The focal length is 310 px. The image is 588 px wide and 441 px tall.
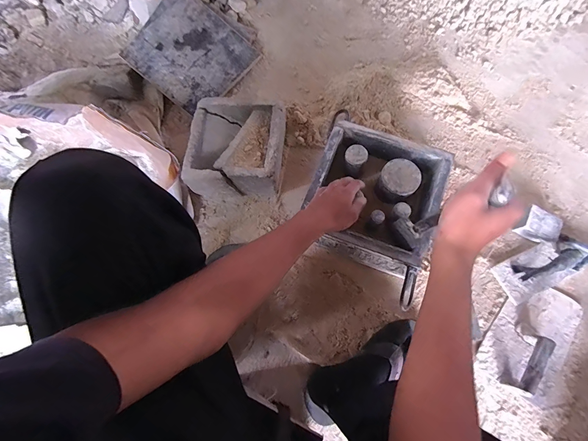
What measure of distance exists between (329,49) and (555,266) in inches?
28.30

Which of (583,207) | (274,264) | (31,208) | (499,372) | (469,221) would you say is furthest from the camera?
(583,207)

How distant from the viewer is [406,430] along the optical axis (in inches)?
11.67

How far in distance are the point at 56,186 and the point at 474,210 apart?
0.39 meters

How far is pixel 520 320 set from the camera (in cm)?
60.9

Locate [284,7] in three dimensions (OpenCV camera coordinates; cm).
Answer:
(-2.5, -60.2, 88.9)

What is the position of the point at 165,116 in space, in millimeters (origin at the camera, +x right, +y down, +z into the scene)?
(-326, -264, 799)

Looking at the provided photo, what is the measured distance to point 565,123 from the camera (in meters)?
0.73

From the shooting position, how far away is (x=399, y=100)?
767mm

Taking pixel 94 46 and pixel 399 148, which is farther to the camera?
pixel 94 46

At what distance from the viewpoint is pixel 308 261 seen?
675 mm

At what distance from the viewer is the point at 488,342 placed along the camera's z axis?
1.976ft

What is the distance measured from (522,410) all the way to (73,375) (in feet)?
2.42

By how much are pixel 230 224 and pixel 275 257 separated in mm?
361

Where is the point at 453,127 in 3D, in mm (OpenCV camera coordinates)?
(386, -223, 744)

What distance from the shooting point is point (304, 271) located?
67.2 cm

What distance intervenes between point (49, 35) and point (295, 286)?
1007 millimetres

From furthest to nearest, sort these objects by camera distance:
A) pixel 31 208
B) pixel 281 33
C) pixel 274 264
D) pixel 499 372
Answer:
pixel 281 33, pixel 499 372, pixel 274 264, pixel 31 208

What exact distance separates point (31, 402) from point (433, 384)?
1.053ft

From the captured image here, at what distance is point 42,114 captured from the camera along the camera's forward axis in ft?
2.10

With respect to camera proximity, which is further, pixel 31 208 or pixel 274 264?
pixel 274 264

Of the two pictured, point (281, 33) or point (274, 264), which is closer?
point (274, 264)

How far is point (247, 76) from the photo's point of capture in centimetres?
82.8
